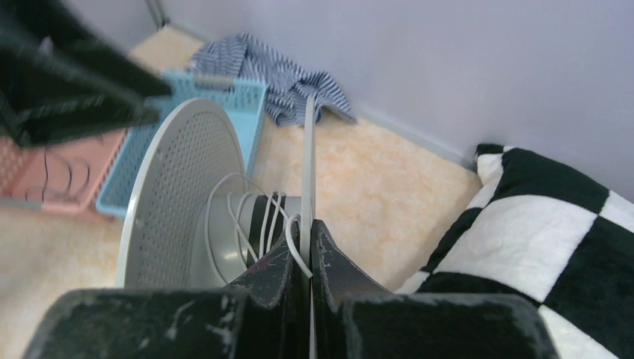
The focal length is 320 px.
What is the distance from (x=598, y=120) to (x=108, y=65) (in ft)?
2.09

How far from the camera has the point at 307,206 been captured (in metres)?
0.13

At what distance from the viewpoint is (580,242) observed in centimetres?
35.6

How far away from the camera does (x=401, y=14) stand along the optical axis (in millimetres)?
524

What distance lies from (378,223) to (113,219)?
45.8cm

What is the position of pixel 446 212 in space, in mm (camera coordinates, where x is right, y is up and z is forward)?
(235, -55, 586)

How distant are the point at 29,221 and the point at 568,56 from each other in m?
0.88

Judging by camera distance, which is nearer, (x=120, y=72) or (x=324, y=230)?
(x=324, y=230)

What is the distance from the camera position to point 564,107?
1.628ft

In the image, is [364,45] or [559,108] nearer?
[559,108]

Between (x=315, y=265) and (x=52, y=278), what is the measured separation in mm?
591

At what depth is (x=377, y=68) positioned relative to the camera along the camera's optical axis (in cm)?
62.4

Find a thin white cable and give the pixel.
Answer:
[270, 224]

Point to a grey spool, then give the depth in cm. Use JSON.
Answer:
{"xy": [183, 194], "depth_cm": 15.6}

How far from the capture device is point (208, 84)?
621mm

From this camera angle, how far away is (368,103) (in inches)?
27.71

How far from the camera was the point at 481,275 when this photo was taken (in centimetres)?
36.5

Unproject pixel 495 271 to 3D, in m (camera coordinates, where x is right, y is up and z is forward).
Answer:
(0.199, -0.100, 0.359)

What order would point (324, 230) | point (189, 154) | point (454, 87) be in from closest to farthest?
point (324, 230) < point (189, 154) < point (454, 87)
